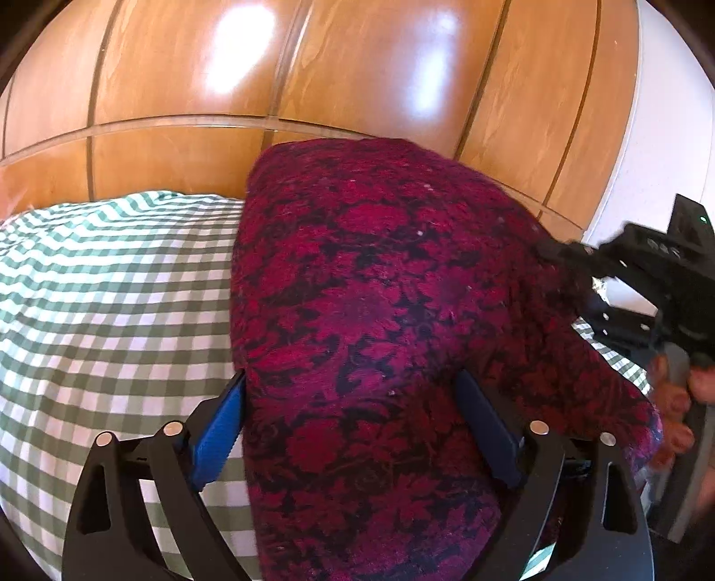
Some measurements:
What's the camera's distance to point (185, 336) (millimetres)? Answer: approximately 173 mm
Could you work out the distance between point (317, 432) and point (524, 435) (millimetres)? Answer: approximately 67 mm
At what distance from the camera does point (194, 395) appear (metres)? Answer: approximately 0.140 m
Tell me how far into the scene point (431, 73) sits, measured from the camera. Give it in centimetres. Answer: approximately 41.3 cm
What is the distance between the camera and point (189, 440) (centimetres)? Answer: approximately 6.3 cm
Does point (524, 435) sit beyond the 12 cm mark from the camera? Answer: no
